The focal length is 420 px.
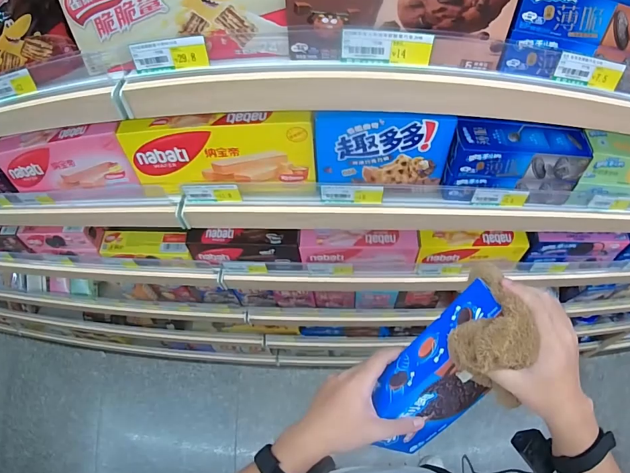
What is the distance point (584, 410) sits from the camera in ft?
1.01

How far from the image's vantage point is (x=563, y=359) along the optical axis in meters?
0.31

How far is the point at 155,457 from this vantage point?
4.014 feet

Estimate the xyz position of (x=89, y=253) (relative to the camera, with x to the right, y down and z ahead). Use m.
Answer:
(-0.437, 0.032, 0.711)

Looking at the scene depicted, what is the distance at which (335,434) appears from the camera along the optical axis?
370 mm

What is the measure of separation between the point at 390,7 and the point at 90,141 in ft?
1.33

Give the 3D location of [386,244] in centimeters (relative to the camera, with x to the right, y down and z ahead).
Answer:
(11.6, 1.3, 66.7)

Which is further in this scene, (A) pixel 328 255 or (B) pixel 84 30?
(A) pixel 328 255

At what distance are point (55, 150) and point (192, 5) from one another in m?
0.31

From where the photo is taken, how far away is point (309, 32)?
0.33 m

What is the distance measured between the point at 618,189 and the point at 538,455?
397 mm

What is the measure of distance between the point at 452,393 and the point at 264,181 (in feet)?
1.14

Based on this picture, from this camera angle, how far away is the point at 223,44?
35.5cm

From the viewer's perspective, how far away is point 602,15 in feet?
0.86

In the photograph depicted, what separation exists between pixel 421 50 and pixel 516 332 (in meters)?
0.25

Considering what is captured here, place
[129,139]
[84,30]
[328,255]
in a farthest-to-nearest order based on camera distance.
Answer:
[328,255], [129,139], [84,30]

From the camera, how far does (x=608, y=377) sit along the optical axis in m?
1.34

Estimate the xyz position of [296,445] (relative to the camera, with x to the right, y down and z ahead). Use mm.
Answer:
(-24, 205, 373)

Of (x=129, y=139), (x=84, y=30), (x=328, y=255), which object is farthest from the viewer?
(x=328, y=255)

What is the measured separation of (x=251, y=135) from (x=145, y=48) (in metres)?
0.17

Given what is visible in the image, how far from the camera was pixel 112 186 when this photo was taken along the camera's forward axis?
0.54 meters

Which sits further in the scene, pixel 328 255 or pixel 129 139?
pixel 328 255
